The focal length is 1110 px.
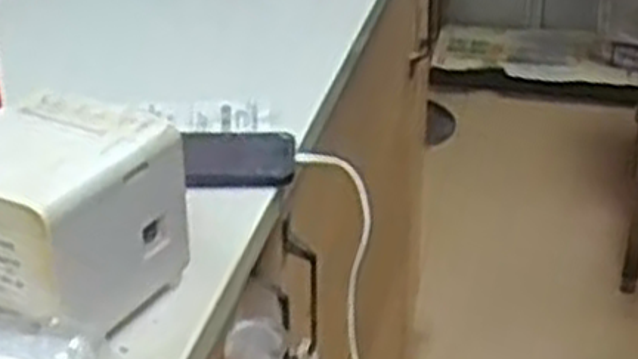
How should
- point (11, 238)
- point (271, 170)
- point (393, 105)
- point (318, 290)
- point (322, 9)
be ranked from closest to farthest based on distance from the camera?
1. point (11, 238)
2. point (271, 170)
3. point (318, 290)
4. point (322, 9)
5. point (393, 105)

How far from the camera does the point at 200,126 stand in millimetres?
949

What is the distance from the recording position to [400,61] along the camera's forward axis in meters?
1.609

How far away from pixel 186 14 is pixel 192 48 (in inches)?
2.18

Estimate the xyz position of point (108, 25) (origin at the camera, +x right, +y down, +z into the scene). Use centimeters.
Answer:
(-25.8, -18.9, 139.2)

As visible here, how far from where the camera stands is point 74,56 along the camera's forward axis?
1431 mm

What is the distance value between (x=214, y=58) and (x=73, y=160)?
0.789 m

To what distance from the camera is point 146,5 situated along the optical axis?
1.366 m

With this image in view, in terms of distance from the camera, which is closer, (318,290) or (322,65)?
(318,290)

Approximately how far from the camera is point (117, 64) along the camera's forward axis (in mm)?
1428

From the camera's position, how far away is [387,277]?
206.7 centimetres

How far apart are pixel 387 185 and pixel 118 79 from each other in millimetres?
585

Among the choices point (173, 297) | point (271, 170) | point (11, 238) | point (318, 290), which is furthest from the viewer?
point (318, 290)

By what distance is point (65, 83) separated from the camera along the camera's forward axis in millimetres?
1457

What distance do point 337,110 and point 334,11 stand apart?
11.67 inches

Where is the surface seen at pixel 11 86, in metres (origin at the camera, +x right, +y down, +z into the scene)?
(-0.393, -0.119, 1.462)

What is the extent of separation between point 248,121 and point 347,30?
47.3cm

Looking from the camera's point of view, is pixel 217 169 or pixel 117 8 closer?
pixel 217 169

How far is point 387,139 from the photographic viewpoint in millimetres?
1751

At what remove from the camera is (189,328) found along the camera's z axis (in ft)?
2.302

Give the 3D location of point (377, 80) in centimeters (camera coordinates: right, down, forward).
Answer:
(8.6, -14.5, 162.4)

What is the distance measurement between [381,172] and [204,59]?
496 mm

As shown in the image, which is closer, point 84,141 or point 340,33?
point 84,141
